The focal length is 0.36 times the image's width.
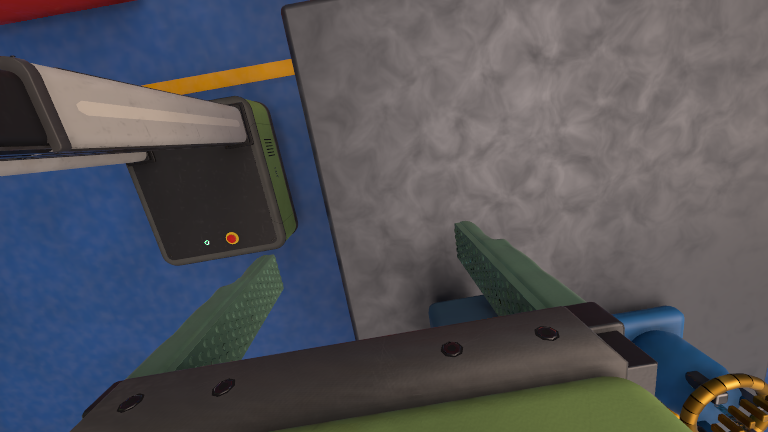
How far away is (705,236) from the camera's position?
606mm

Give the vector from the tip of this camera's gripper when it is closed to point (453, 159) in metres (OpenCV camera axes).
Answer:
(0.139, -0.130, 0.364)

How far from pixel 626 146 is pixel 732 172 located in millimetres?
227

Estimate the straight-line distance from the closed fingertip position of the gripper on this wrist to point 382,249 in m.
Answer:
0.407

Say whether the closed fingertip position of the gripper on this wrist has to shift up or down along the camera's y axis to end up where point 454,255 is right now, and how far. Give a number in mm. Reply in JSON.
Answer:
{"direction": "down", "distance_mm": 55}

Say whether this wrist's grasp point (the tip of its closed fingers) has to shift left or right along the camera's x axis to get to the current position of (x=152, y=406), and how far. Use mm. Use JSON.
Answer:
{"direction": "left", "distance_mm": 39}

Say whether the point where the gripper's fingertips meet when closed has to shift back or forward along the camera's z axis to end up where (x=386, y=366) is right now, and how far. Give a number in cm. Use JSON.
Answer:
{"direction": "back", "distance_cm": 12.1}

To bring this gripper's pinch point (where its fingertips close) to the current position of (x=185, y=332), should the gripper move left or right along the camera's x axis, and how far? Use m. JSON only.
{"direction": "left", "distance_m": 0.063}

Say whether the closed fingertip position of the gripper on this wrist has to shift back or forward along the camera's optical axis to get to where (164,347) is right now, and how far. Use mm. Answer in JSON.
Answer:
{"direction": "back", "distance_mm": 82}

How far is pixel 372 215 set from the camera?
0.570m

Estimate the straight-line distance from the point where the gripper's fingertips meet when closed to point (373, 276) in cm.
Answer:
43.1

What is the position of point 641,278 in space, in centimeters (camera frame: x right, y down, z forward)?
(54.5, 13.2, 62.6)

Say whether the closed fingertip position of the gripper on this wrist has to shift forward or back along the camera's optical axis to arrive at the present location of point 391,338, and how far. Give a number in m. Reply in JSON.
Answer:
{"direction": "back", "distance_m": 0.113}

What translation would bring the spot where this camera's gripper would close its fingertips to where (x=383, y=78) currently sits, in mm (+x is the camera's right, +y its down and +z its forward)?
(9, -261, 324)

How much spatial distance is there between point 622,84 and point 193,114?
2.995 ft

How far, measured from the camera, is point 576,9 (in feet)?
1.609

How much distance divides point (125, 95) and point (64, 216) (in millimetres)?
1304

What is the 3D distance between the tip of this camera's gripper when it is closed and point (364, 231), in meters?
0.395

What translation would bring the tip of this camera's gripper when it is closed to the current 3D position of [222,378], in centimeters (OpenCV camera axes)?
(-2.6, 1.2, -11.6)

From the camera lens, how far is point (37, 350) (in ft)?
4.988
